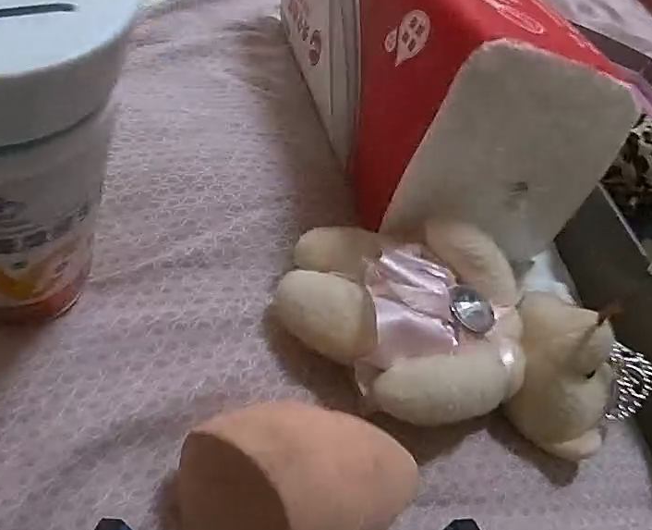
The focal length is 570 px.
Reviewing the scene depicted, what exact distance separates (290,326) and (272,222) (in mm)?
49

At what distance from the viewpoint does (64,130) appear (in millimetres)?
88

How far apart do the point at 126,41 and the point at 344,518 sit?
0.097m

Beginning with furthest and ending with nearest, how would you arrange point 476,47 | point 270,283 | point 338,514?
point 270,283 > point 476,47 > point 338,514

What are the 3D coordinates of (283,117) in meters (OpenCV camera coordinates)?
(-0.017, -0.061, 0.228)

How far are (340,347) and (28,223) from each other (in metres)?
0.082

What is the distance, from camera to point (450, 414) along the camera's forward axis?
139 mm

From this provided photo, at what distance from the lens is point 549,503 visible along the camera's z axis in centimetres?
14.7

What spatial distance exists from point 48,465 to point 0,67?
90 mm

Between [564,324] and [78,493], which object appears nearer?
[78,493]

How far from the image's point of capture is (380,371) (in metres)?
0.141

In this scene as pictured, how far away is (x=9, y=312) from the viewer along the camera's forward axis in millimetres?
134

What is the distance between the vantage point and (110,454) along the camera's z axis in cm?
12.2

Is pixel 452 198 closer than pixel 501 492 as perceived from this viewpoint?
No

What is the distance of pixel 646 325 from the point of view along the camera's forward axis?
0.606 feet

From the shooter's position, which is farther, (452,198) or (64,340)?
(452,198)

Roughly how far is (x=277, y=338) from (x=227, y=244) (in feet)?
0.129

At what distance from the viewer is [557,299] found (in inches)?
6.50

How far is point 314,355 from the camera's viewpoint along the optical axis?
15.6cm

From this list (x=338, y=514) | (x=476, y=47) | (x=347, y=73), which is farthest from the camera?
(x=347, y=73)

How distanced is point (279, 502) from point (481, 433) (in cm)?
7.9

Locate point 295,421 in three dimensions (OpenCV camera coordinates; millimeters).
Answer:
(-6, 31, 111)

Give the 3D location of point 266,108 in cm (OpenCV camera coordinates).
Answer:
(-2.4, -6.5, 22.9)
